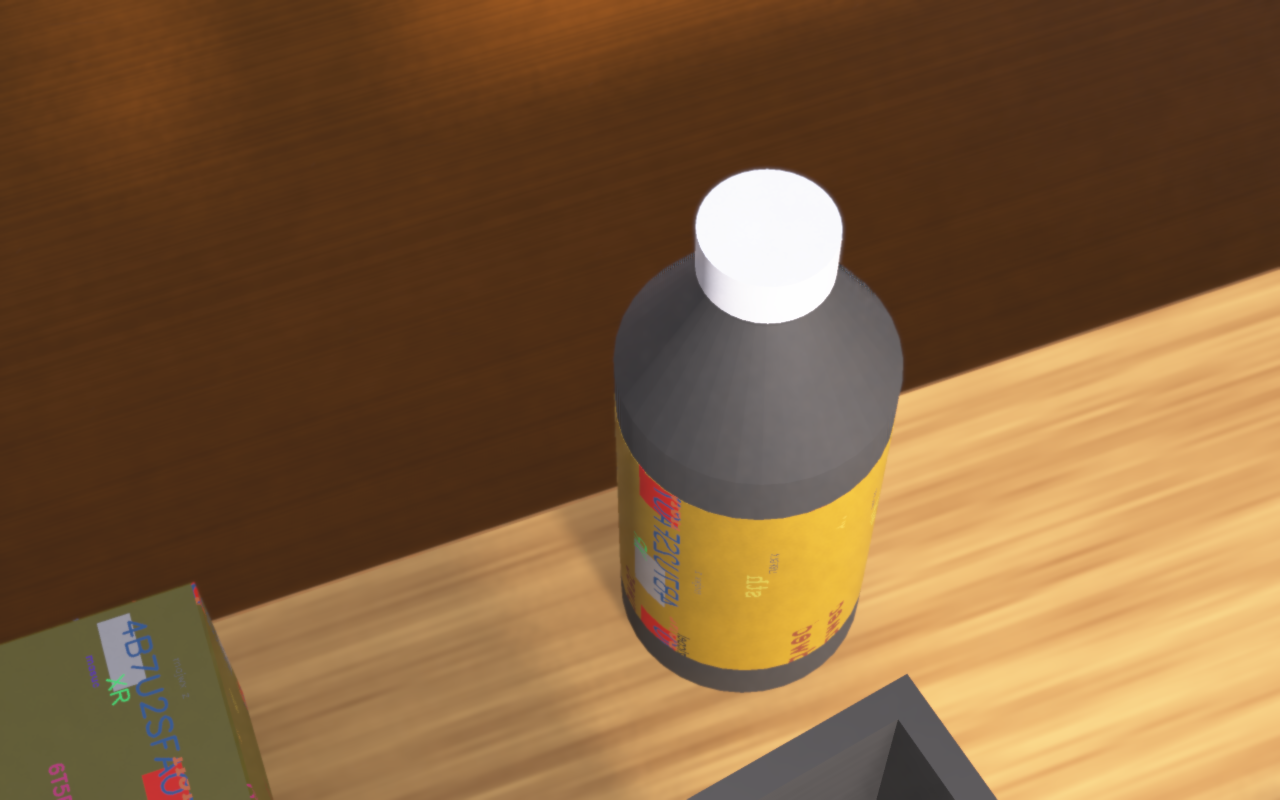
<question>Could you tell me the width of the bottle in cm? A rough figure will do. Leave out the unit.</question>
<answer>6</answer>
